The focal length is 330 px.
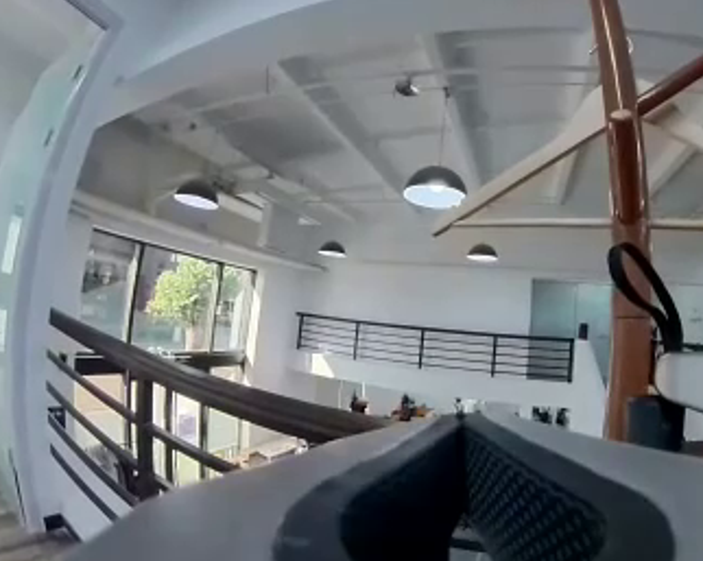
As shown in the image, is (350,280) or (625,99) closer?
(625,99)

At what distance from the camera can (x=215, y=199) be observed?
3.98m

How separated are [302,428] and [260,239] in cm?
418.9

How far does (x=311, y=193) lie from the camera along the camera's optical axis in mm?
6005

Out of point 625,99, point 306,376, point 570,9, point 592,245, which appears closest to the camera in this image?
point 625,99

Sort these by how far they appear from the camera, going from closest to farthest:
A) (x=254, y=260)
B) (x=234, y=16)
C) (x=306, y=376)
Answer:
(x=234, y=16) < (x=254, y=260) < (x=306, y=376)

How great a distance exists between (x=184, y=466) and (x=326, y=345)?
3.69m

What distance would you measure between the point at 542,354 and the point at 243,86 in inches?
255.90

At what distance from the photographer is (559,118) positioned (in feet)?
10.65

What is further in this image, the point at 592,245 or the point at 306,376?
the point at 306,376

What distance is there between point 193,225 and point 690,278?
28.563ft

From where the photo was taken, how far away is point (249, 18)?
1.08m

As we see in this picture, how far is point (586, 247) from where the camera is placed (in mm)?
5440

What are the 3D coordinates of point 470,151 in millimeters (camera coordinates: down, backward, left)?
(-1839, -4218, -1610)

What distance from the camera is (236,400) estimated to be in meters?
0.87

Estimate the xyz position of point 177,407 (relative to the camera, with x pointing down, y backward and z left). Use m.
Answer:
(2.273, -5.939, 3.228)

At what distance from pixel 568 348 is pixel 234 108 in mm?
6818

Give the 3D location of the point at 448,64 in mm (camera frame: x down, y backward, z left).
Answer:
(-2125, -2738, -837)

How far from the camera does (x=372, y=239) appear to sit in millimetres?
7452

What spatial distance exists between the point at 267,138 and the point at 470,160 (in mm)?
2954

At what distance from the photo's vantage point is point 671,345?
0.11m

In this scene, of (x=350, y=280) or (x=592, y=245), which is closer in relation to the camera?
(x=592, y=245)

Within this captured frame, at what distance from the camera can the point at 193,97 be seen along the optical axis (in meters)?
3.65
